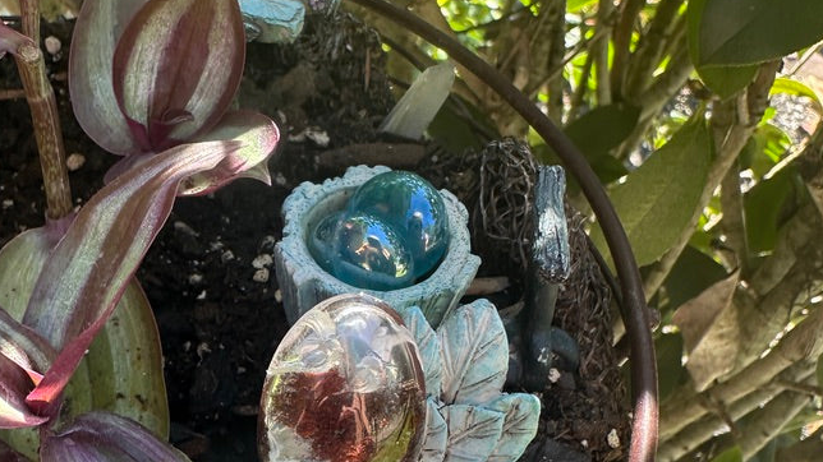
Q: Report the depth value at the blue glass sphere @ (408,215).
A: approx. 18.0 in
